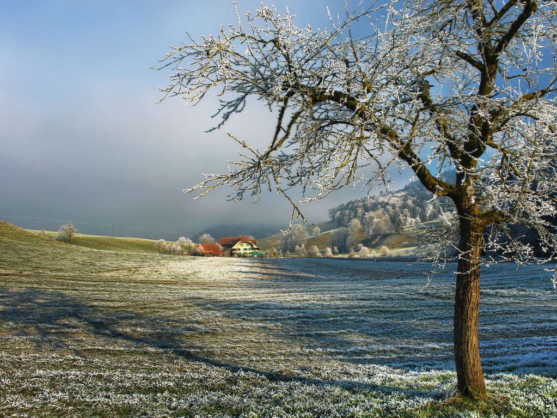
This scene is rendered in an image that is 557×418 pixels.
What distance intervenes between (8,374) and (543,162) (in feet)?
38.3

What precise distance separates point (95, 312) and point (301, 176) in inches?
540

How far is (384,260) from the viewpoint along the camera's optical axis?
194 ft

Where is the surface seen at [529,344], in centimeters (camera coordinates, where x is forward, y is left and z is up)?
(960, -770, -416)

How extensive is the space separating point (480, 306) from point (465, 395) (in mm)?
12818

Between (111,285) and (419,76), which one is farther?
(111,285)

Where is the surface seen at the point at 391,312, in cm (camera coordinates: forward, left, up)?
(1537, -550, -501)

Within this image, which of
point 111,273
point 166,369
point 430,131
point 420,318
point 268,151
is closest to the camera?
point 430,131

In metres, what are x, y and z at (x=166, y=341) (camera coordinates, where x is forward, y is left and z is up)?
(10.93, 3.76, -4.47)

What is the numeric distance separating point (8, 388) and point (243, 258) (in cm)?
5645

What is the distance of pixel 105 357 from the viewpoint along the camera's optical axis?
9.03m

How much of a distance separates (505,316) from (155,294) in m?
19.2

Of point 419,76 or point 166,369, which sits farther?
point 166,369

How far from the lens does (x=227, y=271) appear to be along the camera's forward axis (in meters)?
37.8

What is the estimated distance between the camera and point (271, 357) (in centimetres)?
918

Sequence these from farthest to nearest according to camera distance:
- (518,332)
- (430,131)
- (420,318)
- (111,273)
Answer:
(111,273) → (420,318) → (518,332) → (430,131)

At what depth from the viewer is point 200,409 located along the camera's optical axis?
602 cm

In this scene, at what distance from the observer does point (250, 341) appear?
10915 mm

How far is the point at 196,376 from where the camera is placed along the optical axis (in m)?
7.70

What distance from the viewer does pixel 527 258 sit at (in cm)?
518

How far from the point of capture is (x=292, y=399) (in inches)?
245

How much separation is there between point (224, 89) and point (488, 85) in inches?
181

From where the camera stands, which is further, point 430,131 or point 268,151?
point 268,151
